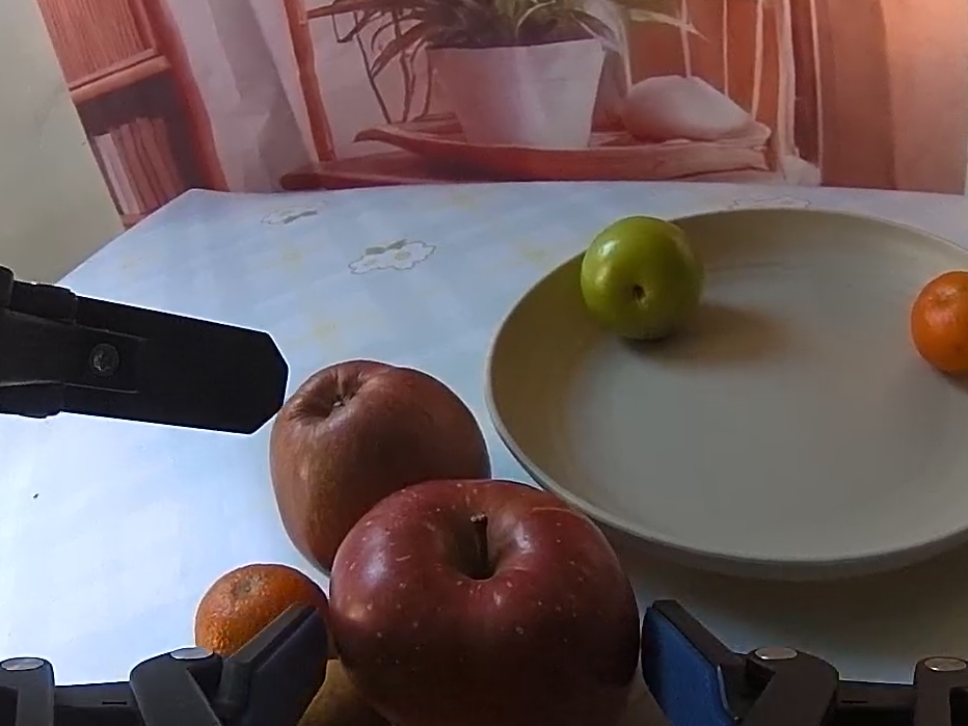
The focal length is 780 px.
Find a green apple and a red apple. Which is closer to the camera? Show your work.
Green apple: pixel (642, 272), depth: about 26.3 cm
Red apple: pixel (480, 606), depth: about 11.8 cm
Depths: 11.8 < 26.3
Closer: red apple
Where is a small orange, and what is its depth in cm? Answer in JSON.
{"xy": [960, 320], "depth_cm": 21.8}
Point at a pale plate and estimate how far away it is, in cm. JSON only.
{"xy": [786, 436], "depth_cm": 23.2}
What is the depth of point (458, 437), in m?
0.204
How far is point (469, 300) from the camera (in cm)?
35.0
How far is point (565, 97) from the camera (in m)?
0.522
